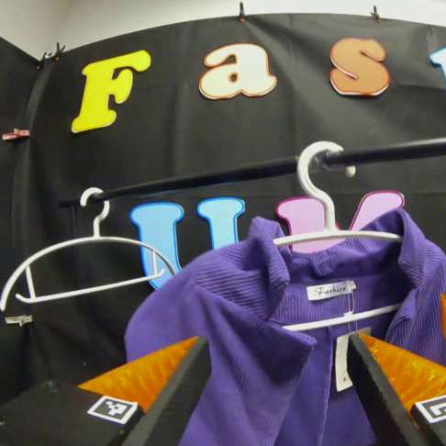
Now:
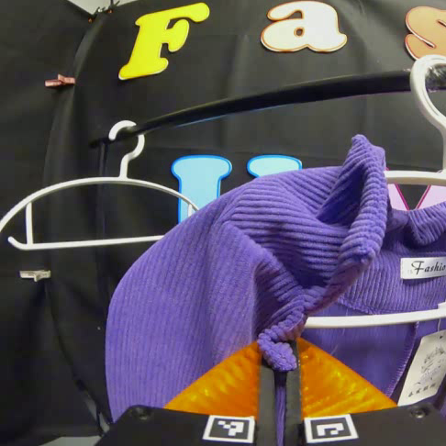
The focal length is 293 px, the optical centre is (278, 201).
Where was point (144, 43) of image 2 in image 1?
[92, 94]
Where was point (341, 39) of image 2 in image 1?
[271, 81]
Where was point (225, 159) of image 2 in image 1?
[177, 204]
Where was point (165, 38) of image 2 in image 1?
[111, 89]
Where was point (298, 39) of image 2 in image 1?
[233, 85]
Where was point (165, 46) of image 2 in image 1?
[112, 97]
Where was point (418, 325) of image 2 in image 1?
[331, 328]
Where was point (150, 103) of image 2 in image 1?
[102, 154]
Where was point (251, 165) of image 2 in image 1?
[201, 208]
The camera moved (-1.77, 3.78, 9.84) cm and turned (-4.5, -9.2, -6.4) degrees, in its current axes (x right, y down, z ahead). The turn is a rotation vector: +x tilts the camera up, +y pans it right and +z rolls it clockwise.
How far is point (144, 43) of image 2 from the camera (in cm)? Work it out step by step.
Same point in image 1: (92, 94)
Lens distortion: too large to triangulate
Depth by eye ≈ 75.0 cm
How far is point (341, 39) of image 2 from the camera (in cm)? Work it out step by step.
Same point in image 1: (271, 81)
Lens distortion: too large to triangulate
Depth by eye ≈ 68.1 cm
